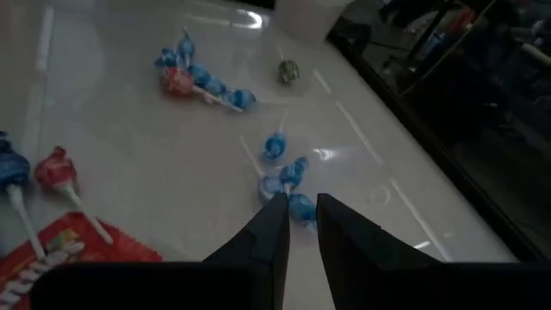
the red packet near (73, 242) sideways distance from gripper (cm): left: 13.0
the small red candy near (54, 170) lateral displacement (cm): left: 15.3
distance camera to the red packet near (73, 242) (cm): 16.1
up-down alignment to the red packet near (73, 242), tool frame (cm): down: 4.8
